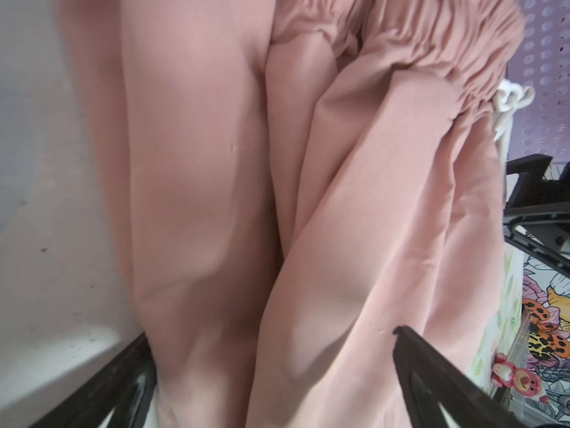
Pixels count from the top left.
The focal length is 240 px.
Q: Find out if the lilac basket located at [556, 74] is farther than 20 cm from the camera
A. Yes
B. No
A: A.
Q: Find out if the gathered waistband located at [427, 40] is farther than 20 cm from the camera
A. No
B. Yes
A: A.
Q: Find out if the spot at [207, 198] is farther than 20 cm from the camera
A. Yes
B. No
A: B.
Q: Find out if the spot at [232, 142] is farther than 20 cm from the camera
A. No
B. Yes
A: A.
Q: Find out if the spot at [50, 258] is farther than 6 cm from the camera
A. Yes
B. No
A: A.
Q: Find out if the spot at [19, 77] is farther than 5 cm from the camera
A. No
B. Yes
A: B.
